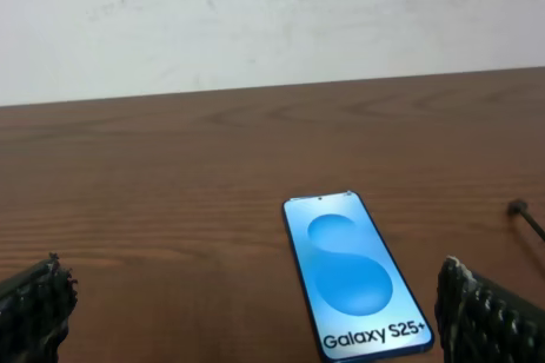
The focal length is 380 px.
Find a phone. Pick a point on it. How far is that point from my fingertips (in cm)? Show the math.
Where the fingertips would meet: pixel (254, 286), depth ~ 9.5 cm
Phone: pixel (371, 325), depth ~ 25.5 cm
Forward = object depth - fingertip depth = 25.5 - 9.5 = 16.0 cm
Right of the fingertips ~ 7.7 cm
Down from the fingertips ~ 8.3 cm
Total distance = sqrt(forward**2 + right**2 + down**2) = sqrt(16.0**2 + 7.7**2 + 8.3**2) = 19.6 cm
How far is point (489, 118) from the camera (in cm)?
49.6
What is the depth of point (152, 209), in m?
0.380
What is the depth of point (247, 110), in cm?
55.5
